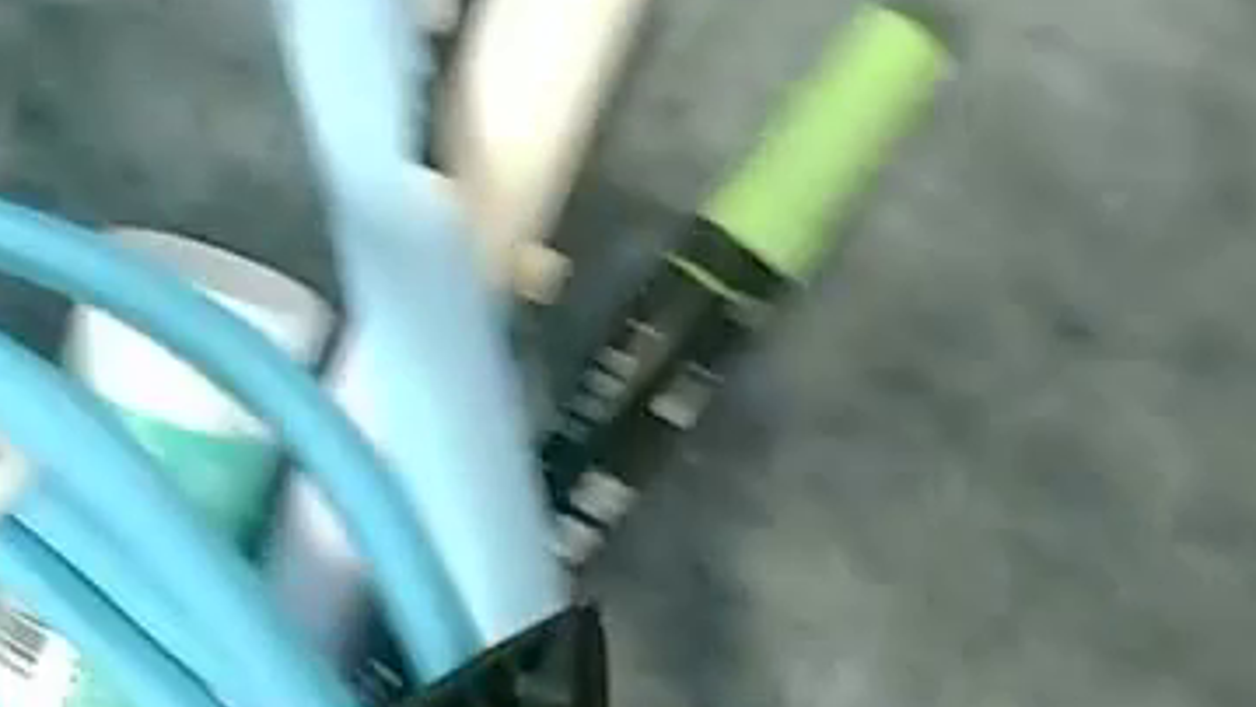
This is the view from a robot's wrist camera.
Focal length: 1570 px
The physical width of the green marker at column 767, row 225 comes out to 1.1 centimetres.
